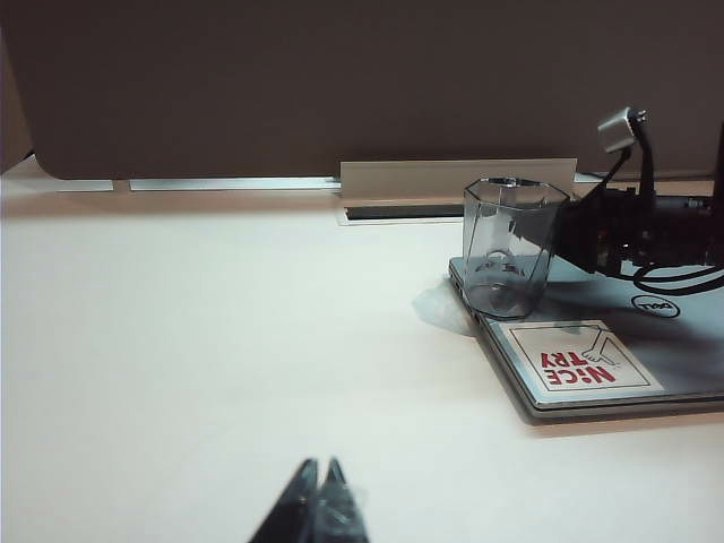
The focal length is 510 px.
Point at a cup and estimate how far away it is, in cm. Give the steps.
Pixel: (511, 212)
Endpoints: (512, 318), (516, 178)
Apparent size = sqrt((516 - 512)^2 + (318 - 178)^2) = 140 px
Real size: about 12.2 cm
Distance = focal length * real size / apparent size = 510 * 12.2 / 140 = 44.4 cm
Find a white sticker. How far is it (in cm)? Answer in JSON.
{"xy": [579, 355], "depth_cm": 39.6}
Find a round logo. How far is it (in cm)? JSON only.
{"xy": [657, 306], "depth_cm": 46.6}
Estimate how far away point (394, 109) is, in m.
0.74
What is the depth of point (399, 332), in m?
0.45
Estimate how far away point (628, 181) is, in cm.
85.6
